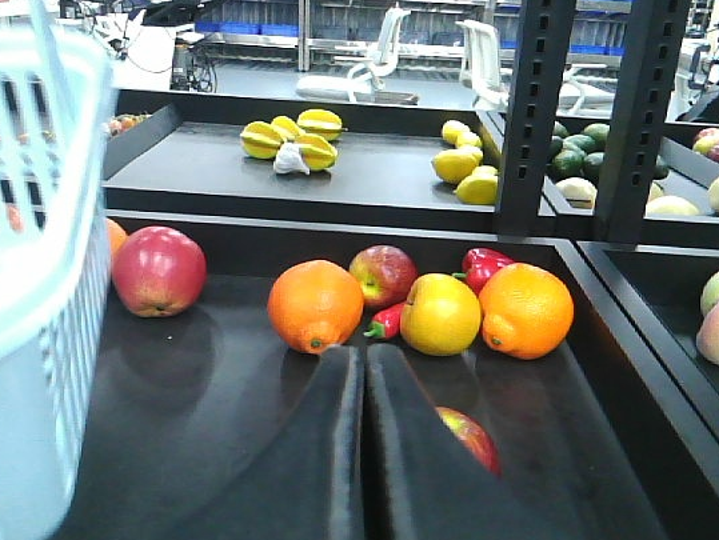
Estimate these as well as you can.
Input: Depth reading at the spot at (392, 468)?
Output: 0.081 meters
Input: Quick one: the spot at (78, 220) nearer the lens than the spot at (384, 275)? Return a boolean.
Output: true
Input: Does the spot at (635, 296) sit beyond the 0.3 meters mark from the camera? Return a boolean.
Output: true
